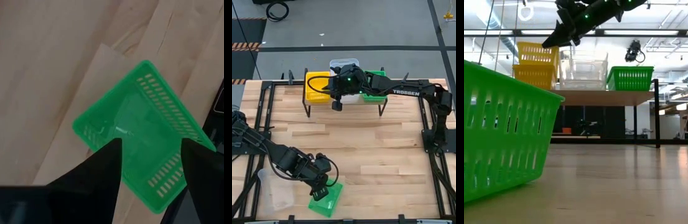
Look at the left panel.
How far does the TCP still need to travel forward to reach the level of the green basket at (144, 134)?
Around 0.168m.
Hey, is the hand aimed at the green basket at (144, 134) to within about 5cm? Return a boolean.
False
